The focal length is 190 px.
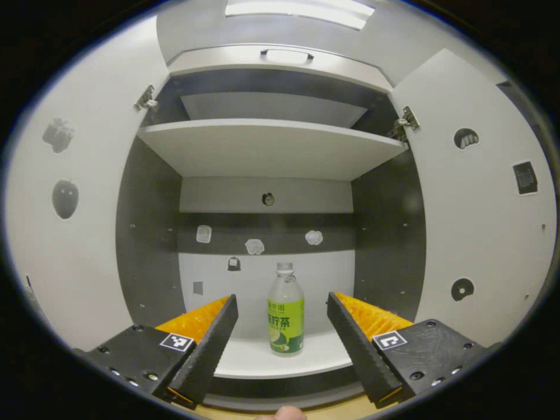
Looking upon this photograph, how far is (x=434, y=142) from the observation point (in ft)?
0.691

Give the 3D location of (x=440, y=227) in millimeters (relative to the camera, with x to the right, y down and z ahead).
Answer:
(246, 30, 206)

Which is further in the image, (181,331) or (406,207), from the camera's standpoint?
(406,207)

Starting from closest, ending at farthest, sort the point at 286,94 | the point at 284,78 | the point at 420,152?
the point at 420,152 → the point at 284,78 → the point at 286,94

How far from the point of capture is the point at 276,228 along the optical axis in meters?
0.463

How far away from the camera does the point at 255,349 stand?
0.261 metres

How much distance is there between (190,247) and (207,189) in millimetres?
171

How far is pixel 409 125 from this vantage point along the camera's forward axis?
0.260 metres

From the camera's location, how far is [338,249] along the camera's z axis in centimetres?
47.9

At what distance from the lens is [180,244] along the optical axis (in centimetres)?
41.5

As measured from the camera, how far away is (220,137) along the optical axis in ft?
0.901

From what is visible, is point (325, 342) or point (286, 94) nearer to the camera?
point (325, 342)

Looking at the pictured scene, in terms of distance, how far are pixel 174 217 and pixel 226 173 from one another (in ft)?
0.583

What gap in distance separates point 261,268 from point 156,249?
0.254 meters

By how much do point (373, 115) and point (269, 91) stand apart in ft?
0.868

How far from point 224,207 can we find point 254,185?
100 millimetres

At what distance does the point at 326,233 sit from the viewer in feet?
1.580

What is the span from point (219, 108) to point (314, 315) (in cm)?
67.3

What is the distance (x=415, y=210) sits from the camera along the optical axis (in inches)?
10.90

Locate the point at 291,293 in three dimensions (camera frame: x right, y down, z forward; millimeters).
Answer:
(17, 143, 257)

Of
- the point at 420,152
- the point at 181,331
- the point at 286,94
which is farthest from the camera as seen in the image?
the point at 286,94

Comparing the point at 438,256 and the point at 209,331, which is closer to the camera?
the point at 209,331

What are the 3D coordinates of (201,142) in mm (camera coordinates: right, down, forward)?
(-136, -133, 282)
